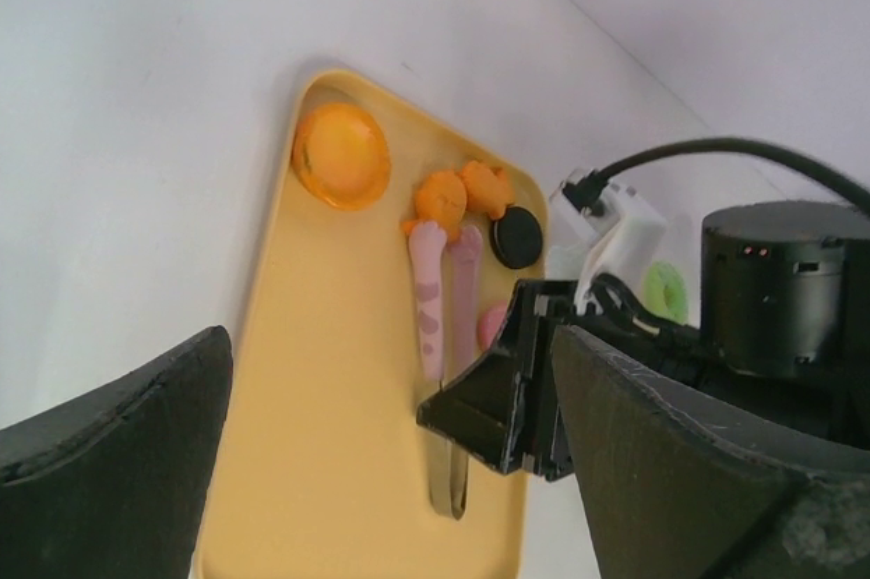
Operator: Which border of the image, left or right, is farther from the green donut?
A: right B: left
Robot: B: left
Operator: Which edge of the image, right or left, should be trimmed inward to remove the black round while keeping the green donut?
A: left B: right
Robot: A: left
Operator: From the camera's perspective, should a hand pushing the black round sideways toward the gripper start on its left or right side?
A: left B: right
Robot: B: right
